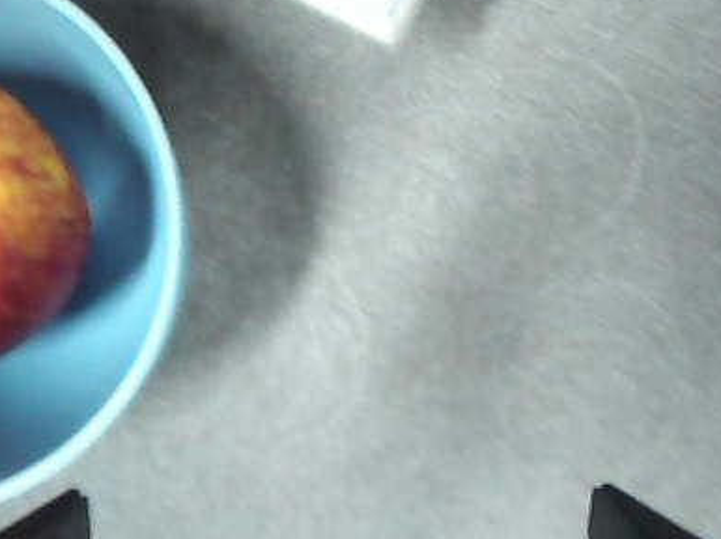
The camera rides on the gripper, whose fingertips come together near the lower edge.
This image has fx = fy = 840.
Measured against the claw, the bowl at (129,280) lies left.
In the pointing direction, the distance still to close between the jaws and the bowl at (129,280) is 0.11 meters.
